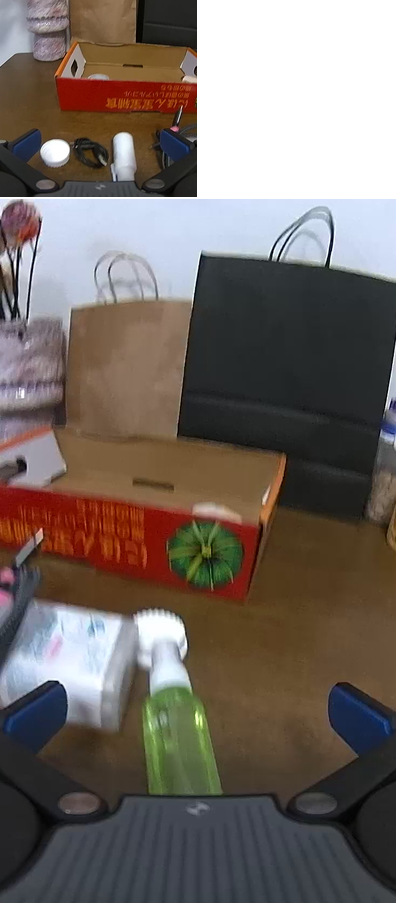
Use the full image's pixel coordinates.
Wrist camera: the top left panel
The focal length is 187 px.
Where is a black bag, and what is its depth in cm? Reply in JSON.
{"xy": [180, 4], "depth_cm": 47.1}
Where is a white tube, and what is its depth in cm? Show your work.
Position in the image: (123, 155)
Edge pixels: (112, 156), (135, 156)
Apparent size = 135 - 112 = 23 px
Actual size: about 2.9 cm
Depth = focal length * actual size / apparent size = 187 * 2.9 / 23 = 23.6 cm
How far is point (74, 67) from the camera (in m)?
0.433
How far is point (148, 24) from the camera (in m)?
0.502
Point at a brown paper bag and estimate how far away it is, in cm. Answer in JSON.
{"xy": [102, 9], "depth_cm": 53.4}
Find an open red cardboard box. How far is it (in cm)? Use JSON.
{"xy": [140, 97], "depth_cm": 32.5}
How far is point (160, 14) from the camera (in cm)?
48.8
